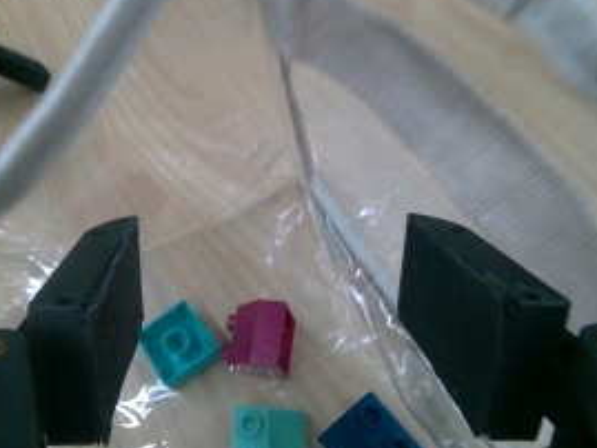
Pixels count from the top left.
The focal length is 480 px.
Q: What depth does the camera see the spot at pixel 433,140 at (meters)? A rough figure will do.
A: 0.14 m or so.
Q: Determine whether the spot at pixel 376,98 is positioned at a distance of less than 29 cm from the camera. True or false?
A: true
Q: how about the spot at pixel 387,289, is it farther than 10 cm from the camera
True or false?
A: true
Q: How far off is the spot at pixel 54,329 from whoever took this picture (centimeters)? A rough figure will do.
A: It's roughly 6 cm from the lens.
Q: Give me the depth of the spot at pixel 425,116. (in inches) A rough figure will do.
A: 6 in, roughly.
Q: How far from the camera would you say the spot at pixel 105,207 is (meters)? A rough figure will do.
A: The spot at pixel 105,207 sits about 0.29 m away.
